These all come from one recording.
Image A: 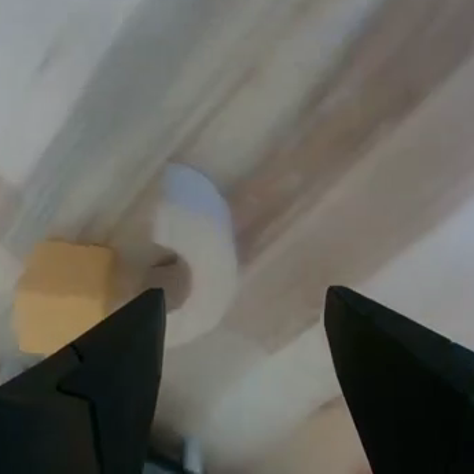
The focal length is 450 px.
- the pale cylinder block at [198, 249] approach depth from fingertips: 4.2 cm.
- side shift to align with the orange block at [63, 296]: Left: 5.8 cm.
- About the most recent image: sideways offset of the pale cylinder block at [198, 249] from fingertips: Left: 1.2 cm.
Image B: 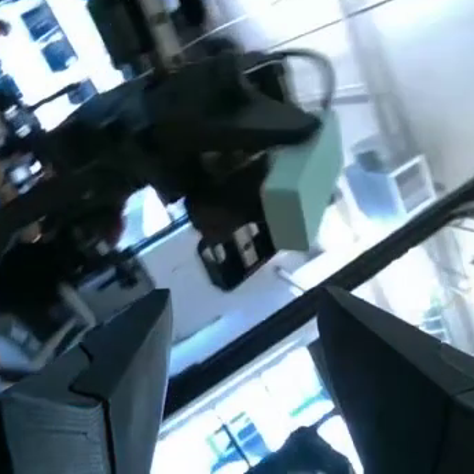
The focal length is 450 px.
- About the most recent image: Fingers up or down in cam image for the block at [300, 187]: Up.
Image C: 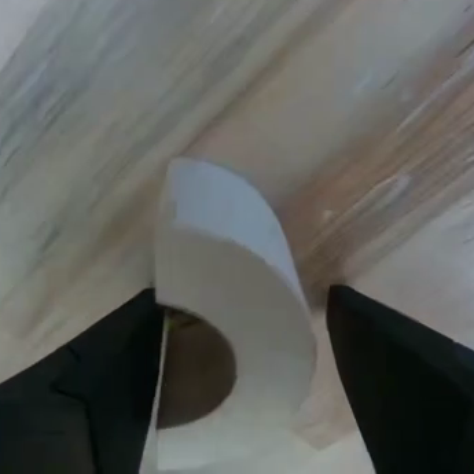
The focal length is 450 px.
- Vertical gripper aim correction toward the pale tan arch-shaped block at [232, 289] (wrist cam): Up.
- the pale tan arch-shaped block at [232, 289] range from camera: 8.2 cm.
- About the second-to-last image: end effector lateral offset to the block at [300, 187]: Right: 2.8 cm.
